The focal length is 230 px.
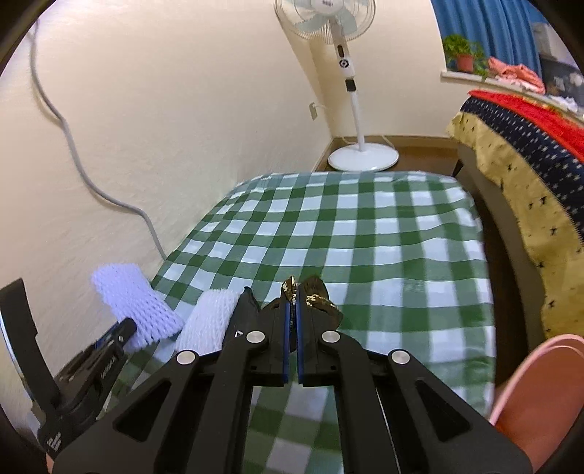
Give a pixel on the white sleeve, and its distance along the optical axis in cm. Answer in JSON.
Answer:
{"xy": [210, 319], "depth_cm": 22.4}

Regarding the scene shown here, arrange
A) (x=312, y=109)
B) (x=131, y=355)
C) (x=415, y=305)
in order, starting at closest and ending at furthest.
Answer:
(x=415, y=305) < (x=131, y=355) < (x=312, y=109)

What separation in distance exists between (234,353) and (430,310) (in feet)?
0.61

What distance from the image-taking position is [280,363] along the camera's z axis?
0.07 metres

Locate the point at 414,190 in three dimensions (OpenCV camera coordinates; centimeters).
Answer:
(19.2, -7.8, 30.9)

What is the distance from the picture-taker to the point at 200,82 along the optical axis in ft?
1.23

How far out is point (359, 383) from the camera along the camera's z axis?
52 millimetres

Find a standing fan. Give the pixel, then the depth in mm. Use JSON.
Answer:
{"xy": [346, 72], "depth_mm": 831}

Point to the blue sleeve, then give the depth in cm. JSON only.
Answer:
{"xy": [131, 303], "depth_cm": 20.7}

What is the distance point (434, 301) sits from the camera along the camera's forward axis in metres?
0.18

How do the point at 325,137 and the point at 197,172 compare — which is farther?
the point at 325,137

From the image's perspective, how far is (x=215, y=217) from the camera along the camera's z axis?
0.42m

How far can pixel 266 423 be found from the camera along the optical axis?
0.14 meters

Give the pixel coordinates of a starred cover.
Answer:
[518,153]

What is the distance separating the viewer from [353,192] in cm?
34.9

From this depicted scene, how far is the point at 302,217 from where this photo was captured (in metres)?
0.35

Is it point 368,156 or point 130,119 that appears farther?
point 368,156

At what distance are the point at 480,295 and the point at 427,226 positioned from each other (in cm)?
11.8

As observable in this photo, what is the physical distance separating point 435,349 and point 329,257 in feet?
0.54

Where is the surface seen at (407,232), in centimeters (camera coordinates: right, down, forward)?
(14.8, -0.9, 26.1)

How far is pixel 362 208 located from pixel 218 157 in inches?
13.31
